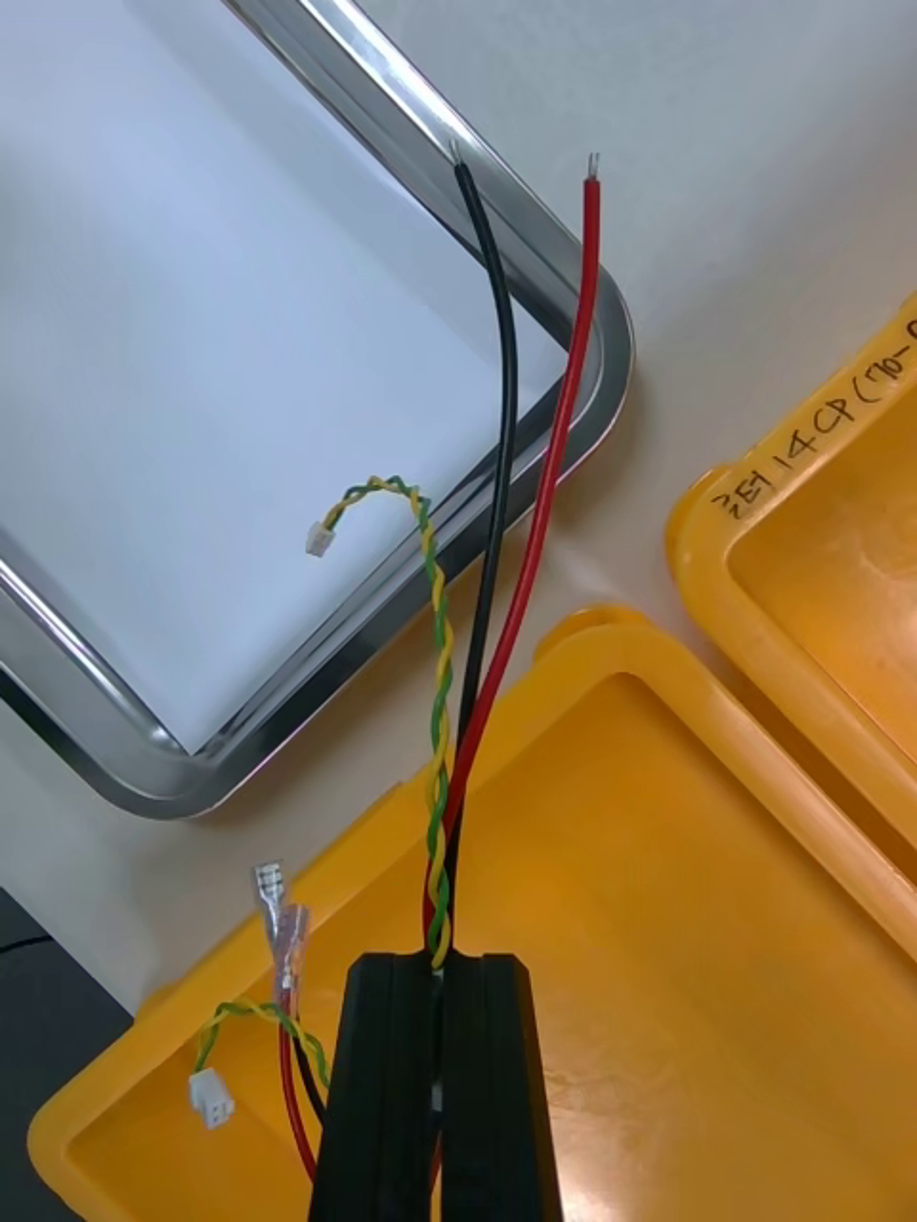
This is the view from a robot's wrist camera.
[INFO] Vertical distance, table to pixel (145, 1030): 6.6 cm.
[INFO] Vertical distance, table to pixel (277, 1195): 1.6 cm.
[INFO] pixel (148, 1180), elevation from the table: 5.0 cm.
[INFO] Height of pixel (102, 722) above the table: 1.8 cm.
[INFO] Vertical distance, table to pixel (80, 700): 1.9 cm.
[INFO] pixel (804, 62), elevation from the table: 0.0 cm.
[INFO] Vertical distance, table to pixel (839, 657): 0.0 cm.
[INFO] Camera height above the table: 27.6 cm.
